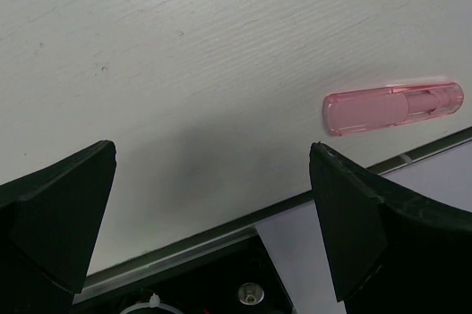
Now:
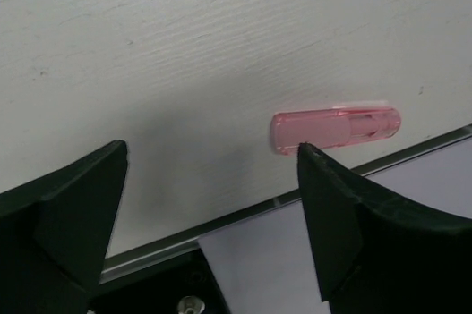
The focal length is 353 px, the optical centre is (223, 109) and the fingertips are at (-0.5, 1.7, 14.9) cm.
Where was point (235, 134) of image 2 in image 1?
[287, 117]
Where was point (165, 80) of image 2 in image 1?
[215, 68]
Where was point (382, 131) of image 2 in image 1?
[443, 108]
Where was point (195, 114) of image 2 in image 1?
[247, 99]
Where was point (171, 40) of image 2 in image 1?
[219, 29]
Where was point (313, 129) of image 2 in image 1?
[367, 108]
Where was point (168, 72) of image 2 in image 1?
[218, 60]
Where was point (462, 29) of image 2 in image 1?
out of view
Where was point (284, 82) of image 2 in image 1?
[334, 63]
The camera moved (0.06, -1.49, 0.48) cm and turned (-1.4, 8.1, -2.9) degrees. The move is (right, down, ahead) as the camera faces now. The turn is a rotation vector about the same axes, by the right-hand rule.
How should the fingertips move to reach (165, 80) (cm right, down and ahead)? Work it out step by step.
Same point in image 1: (215, 68)
Lens distortion: small
Without the rotation = (215, 68) rotated by (1.4, -8.1, 2.9) degrees = (167, 57)
Parallax in y = 57 - 80 = -23 px
Pixels from centre = 57 - 109 = -52 px
Depth = (focal length · move down - pixels from centre · move ahead) / parallax = (353 · (-1.49) - (-52) · 0.48) / (-23) = (-525.97 - (-24.96)) / (-23) = -501.01 / (-23) = 21.8 cm
Right of the camera = (x - centre x) · depth / focal length = (165 - 223) · 21.8 / 353 = -3.6 cm
Down from the camera = (y - centre y) · depth / focal length = (80 - 109) · 21.8 / 353 = -1.8 cm
From the fingertips = (right, down, depth) - fingertips = (-3.6, -1.8, 21.8) - (-0.5, 1.7, 14.9) = (-3.1, -3.5, 6.9) cm
Would the fingertips close on that exact spot? no
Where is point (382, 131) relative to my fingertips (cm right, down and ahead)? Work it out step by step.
Same point in image 1: (443, 108)
Lens distortion: small
Without the rotation = (443, 108) rotated by (1.4, -8.1, 2.9) degrees = (379, 109)
Parallax in y = 109 - 131 = -22 px
Pixels from centre = 109 - 109 = 0 px
Depth = (focal length · move down - pixels from centre · move ahead) / parallax = (353 · (-1.49) - 0 · 0.48) / (-22) = (-525.97 - 0) / (-22) = -525.97 / (-22) = 23.9 cm
Right of the camera = (x - centre x) · depth / focal length = (382 - 223) · 23.9 / 353 = 10.8 cm
Down from the camera = (y - centre y) · depth / focal length = (131 - 109) · 23.9 / 353 = 1.5 cm
From the fingertips = (right, down, depth) - fingertips = (10.8, 1.5, 23.9) - (-0.5, 1.7, 14.9) = (11.3, -0.2, 9.0) cm
Would the fingertips close on that exact spot? no
